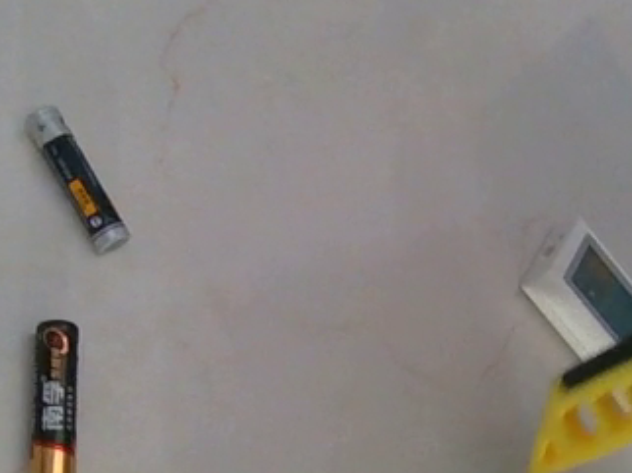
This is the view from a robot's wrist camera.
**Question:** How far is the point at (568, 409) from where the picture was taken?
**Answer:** 223 millimetres

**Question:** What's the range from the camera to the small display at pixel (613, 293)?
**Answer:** 324 millimetres

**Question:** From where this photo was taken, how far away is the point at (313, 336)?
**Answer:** 242 millimetres

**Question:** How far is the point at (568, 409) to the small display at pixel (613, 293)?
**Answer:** 117 millimetres

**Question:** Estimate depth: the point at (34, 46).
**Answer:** 233 millimetres

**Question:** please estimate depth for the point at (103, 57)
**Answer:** 246 millimetres

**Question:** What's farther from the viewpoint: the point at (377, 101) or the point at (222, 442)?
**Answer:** the point at (377, 101)

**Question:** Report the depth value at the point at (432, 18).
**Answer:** 368 millimetres

